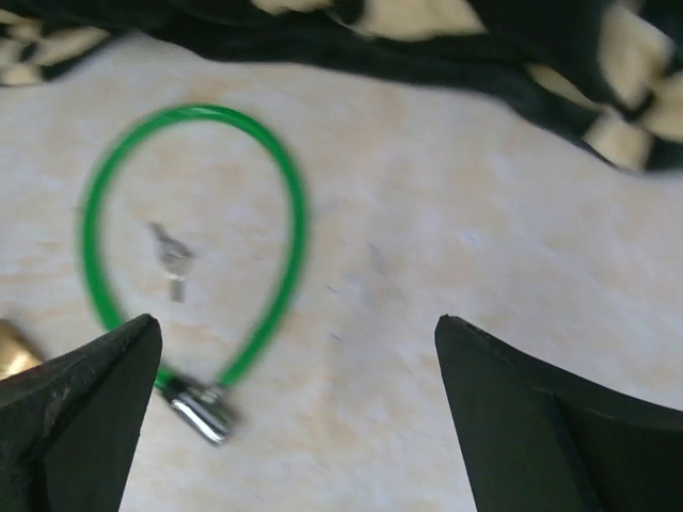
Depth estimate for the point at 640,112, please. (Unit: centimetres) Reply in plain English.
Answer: In camera coordinates, the point at 640,112 has a depth of 31 cm.
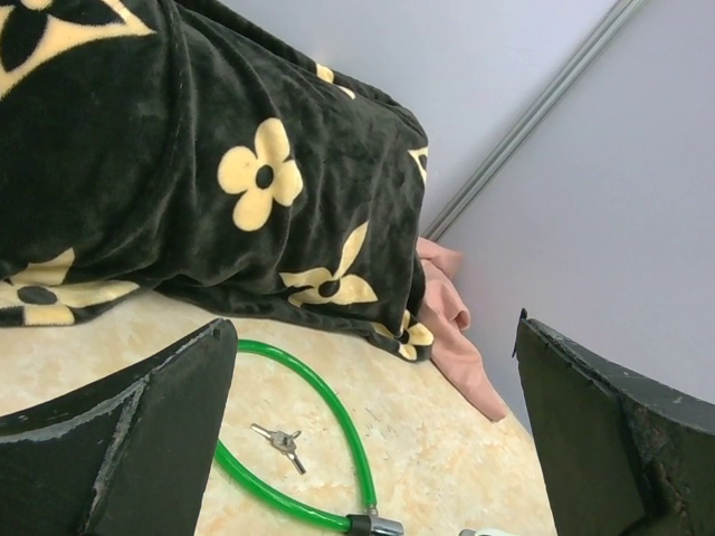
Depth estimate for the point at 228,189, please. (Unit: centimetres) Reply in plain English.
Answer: In camera coordinates, the point at 228,189 has a depth of 47 cm.
